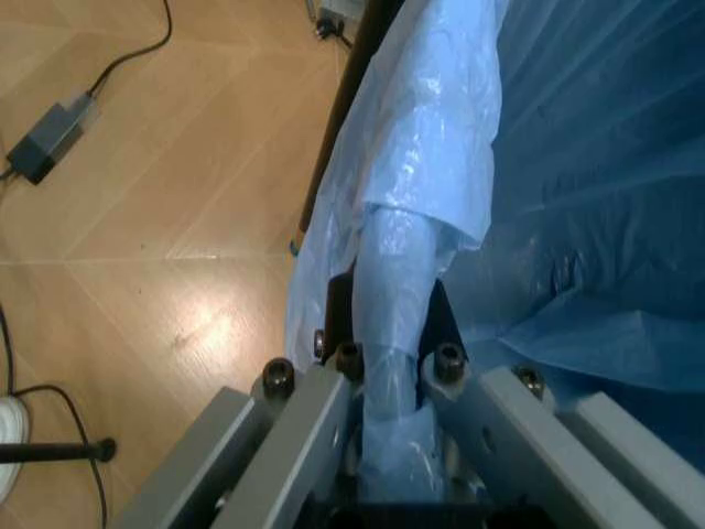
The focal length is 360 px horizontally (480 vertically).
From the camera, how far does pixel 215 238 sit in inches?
31.06

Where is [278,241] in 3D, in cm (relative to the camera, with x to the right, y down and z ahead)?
(-16.8, -3.9, 81.9)

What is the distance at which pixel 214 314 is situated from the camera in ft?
2.51

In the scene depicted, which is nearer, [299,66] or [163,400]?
[163,400]

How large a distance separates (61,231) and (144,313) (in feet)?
0.68

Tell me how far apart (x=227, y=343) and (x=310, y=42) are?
0.60 meters

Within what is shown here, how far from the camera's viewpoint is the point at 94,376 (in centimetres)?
69.5

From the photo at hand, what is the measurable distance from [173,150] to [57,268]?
289mm

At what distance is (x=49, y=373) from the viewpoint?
67.9cm

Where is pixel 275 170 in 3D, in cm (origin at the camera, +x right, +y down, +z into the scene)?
(-17.9, -16.7, 84.4)

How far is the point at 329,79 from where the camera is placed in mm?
915

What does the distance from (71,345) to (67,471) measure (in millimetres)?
175

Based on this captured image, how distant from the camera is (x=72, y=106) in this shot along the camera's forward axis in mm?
743

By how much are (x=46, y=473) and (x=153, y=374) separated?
0.702 feet

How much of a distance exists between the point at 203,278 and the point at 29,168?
36.6cm

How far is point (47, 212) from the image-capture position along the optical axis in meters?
0.72

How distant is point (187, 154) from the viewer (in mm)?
803

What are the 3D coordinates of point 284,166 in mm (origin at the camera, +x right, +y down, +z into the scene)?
(-159, -175, 851)

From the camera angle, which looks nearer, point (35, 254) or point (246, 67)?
point (35, 254)

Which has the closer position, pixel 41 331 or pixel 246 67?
pixel 41 331

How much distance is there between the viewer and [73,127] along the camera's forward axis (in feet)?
2.41
